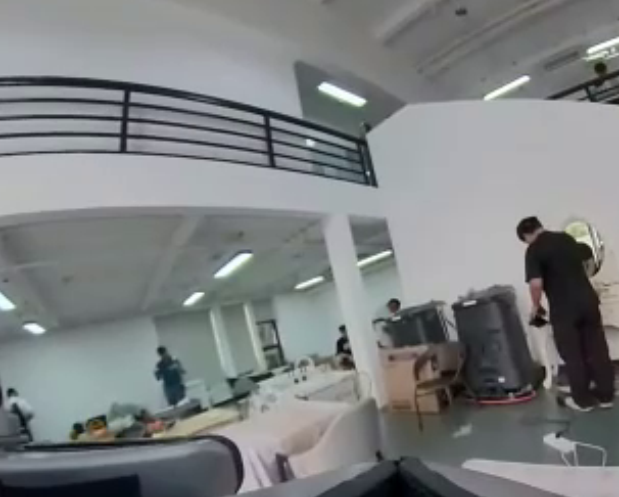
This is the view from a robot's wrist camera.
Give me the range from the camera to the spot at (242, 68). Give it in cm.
341.5 centimeters.
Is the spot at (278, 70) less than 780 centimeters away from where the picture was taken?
Yes.
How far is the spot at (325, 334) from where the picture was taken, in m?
6.035 meters.
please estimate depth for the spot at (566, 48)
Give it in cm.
449.0 centimeters.
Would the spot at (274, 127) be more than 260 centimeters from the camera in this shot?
Yes.
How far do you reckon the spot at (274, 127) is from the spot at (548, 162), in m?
2.762 meters.
